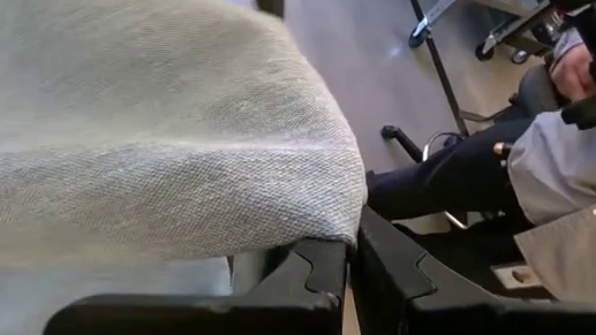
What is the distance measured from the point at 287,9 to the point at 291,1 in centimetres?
6.6

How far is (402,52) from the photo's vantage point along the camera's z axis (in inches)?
83.52

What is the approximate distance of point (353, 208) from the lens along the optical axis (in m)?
0.091

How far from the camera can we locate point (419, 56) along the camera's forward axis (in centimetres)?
218.1

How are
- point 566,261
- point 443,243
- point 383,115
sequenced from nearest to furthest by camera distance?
point 566,261, point 443,243, point 383,115

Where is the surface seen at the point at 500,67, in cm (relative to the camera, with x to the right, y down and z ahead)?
(143.0, -70.7, 258.4)

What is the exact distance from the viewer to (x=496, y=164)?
2.908ft

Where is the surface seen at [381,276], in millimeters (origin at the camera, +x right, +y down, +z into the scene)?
(15, 20, 69)

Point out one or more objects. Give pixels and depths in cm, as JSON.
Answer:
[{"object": "seated person", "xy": [574, 165], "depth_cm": 67.6}]

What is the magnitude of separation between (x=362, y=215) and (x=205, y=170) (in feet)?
0.134

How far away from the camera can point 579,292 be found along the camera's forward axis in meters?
0.763

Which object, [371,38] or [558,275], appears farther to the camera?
[371,38]

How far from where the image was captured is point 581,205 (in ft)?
2.259

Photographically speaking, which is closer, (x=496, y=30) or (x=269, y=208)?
(x=269, y=208)

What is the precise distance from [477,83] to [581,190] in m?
1.892

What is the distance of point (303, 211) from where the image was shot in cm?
8.7

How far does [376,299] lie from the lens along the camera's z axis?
0.241 feet
